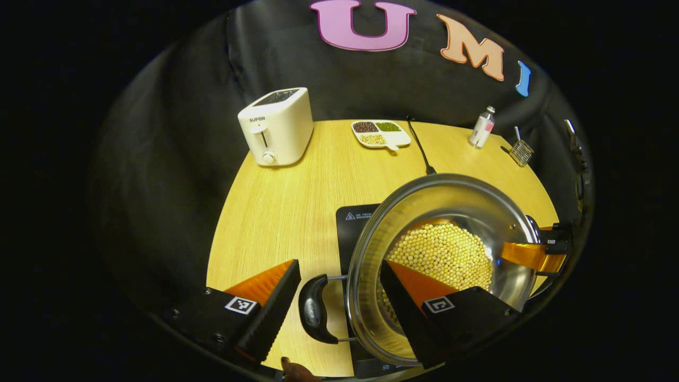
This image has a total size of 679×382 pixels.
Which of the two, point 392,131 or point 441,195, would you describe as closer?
point 441,195

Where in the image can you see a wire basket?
[520, 153]

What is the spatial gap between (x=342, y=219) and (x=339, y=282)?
0.107 metres

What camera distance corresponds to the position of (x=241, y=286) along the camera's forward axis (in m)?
0.089

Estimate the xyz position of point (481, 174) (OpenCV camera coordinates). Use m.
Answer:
(0.405, -0.066, 0.360)

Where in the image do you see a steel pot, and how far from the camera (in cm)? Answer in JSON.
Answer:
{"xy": [440, 182], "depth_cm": 17.4}

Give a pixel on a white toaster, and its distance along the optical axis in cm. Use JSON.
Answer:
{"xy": [278, 127], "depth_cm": 29.2}

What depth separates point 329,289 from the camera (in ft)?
0.698

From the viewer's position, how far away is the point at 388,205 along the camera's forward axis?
0.516 feet

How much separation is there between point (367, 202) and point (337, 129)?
0.312 meters

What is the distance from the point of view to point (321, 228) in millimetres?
280

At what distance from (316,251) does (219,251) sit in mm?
192

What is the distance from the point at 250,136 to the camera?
1.001 feet

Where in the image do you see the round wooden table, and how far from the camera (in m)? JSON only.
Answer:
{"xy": [281, 212], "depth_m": 0.303}

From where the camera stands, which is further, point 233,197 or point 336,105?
point 336,105

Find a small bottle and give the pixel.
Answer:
(481,127)

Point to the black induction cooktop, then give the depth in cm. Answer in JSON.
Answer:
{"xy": [352, 223], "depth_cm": 23.4}

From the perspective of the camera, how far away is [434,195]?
18.6 centimetres

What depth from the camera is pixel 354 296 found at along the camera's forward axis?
110 mm

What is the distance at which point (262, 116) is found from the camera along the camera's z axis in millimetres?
266

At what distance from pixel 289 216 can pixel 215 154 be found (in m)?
0.338

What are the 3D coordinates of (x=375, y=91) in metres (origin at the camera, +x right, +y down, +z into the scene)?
(0.114, -0.382, 0.453)

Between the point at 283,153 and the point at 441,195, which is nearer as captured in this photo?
the point at 441,195
